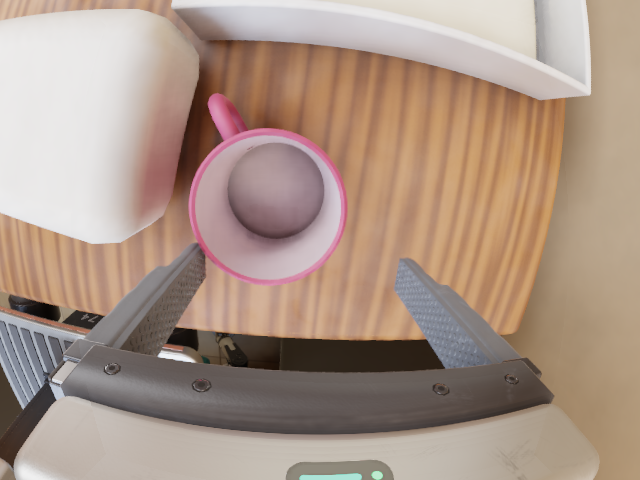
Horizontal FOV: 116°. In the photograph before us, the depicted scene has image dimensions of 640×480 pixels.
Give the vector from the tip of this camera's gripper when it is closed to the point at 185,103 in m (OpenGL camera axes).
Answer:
(-0.087, 0.119, 0.004)

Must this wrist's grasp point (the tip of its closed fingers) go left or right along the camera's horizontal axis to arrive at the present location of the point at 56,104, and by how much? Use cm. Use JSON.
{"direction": "left", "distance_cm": 14.6}

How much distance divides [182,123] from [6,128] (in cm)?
13.6

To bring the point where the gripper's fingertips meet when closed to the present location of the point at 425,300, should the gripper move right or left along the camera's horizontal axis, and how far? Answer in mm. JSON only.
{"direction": "right", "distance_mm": 69}

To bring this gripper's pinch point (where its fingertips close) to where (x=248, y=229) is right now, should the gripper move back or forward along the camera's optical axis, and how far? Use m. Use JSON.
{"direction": "forward", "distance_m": 0.061}

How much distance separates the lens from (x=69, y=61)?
0.124m

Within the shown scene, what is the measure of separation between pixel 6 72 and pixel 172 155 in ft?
0.491

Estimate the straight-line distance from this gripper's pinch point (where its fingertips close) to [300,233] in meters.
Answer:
0.066

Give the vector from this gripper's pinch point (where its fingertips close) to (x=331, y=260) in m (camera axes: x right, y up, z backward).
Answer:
(0.022, 0.000, -0.081)

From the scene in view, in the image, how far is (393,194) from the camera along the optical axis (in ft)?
0.902

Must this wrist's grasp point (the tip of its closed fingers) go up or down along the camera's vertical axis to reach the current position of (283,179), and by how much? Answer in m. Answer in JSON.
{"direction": "up", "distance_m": 0.069}

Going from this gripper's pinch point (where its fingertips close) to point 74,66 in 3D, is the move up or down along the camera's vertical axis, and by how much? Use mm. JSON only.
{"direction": "up", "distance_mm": 120}

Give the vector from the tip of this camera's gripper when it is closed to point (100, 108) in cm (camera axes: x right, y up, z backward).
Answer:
(-11.1, 9.2, 7.1)

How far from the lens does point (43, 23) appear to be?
11.5 centimetres

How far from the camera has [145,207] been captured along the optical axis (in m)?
0.187

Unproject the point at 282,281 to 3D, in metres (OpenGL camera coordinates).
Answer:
(-0.023, -0.025, -0.192)

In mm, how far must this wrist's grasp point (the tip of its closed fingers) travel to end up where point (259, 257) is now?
37

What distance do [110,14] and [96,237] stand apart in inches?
5.51

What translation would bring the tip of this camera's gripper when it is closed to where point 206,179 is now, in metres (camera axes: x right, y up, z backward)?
(-0.059, 0.056, 0.022)

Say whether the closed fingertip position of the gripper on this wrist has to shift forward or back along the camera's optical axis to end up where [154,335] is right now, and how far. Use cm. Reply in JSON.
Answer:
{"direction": "back", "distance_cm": 9.2}
